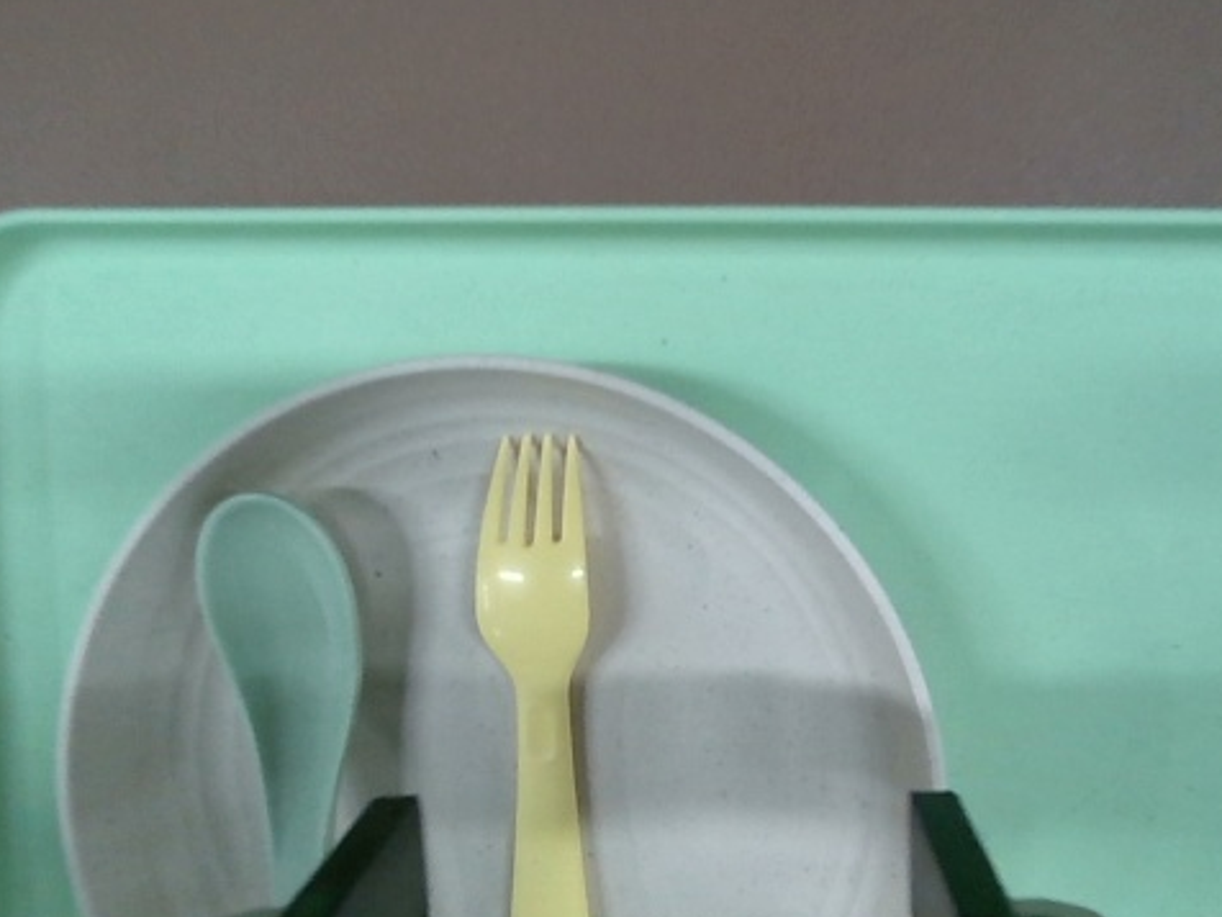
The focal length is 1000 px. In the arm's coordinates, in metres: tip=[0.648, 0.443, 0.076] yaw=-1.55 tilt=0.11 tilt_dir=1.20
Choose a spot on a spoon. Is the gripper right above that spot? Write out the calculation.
Spoon: pixel (288, 635)
Spot straight below the gripper: (717, 690)
Gap right in the picture ≈ -0.103 m
Gap up in the picture ≈ 0.014 m
Picture right, in the arm's axes = (cos(yaw), sin(yaw)) = (cos(-1.55), sin(-1.55)) = (0.021, -1.000)
Picture up, in the arm's axes = (-sin(yaw), cos(yaw)) = (1.000, 0.021)
Move = gap right · picture right + gap up · picture up = -0.103 · (0.021, -1.000) + 0.014 · (1.000, 0.021) = (0.012, 0.103) m
New position = tip + move = (0.648, 0.443) + (0.012, 0.103) = (0.660, 0.546) m
Length of the move = √(0.012² + 0.103²) = 0.104 m
Lined up (within 0.02 m)? 0.104 ≥ 0.02, so no
